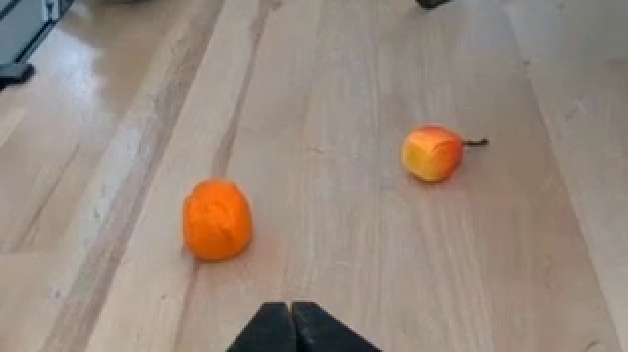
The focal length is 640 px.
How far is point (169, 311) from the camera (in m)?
0.324
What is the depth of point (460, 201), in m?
0.335
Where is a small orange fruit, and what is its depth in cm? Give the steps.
Position in the image: (213, 211)
Edge pixels: (217, 179), (217, 259)
Size in pixels = 259 − 179 = 80 px
True size ≈ 4.2 cm
Depth = focal length × true size / size in pixels = 640 × 4.2 / 80 = 33.6 cm
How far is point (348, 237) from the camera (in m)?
0.334
